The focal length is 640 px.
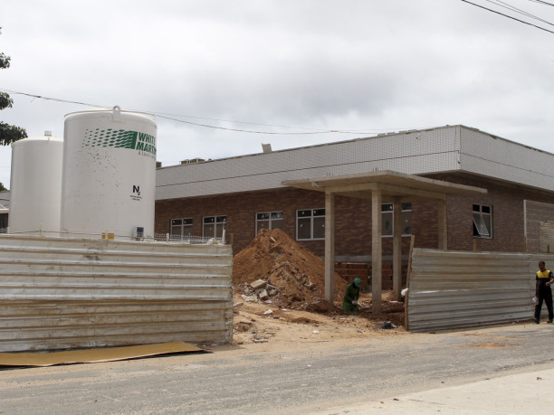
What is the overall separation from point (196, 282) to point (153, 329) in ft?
4.09

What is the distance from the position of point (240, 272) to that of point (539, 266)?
9.51m

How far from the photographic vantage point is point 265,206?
31.0 meters

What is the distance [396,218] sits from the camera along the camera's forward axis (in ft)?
74.2

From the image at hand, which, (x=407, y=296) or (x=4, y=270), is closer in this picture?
(x=4, y=270)

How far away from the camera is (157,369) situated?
9572 millimetres

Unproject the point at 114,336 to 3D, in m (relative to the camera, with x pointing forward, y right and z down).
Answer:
(11.18, -2.86, 2.28)

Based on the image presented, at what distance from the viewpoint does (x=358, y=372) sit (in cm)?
945

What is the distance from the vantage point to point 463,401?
6999 millimetres

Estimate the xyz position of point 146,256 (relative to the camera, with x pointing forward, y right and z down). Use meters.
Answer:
(11.64, -2.39, 0.90)

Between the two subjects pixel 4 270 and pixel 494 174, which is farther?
pixel 494 174

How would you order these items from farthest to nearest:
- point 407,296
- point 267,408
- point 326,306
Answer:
point 326,306, point 407,296, point 267,408

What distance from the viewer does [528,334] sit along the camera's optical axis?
49.8 ft

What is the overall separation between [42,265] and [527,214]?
2449 cm

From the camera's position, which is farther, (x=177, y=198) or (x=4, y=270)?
(x=177, y=198)

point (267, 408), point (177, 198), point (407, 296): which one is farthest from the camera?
point (177, 198)

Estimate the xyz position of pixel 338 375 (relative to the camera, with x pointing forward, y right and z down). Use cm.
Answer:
(912, 86, 237)

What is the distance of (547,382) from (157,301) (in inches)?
259

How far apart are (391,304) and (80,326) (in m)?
12.6

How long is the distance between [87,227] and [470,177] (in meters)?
17.3

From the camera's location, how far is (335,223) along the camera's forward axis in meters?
28.6

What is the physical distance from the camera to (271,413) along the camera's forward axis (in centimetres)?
661

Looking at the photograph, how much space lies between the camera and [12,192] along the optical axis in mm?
16792
